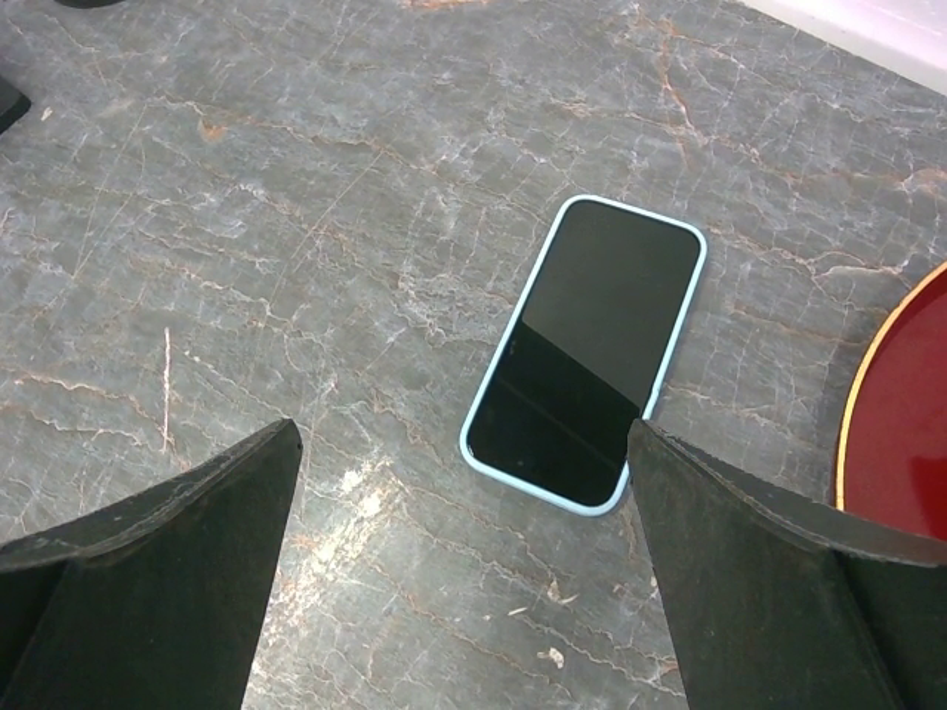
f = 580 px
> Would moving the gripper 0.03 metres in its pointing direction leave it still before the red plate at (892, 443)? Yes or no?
yes
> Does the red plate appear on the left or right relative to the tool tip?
right
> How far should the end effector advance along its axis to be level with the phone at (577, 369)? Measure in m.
0.087 metres
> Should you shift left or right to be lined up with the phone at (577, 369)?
right
